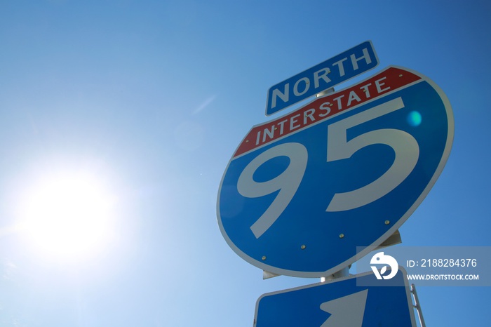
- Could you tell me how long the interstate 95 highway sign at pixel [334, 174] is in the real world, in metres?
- 0.88 meters
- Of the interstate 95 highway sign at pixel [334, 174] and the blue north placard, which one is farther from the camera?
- the blue north placard
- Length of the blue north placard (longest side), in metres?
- 0.60 meters
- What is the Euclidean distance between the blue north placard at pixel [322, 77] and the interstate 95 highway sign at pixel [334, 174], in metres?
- 0.75 meters
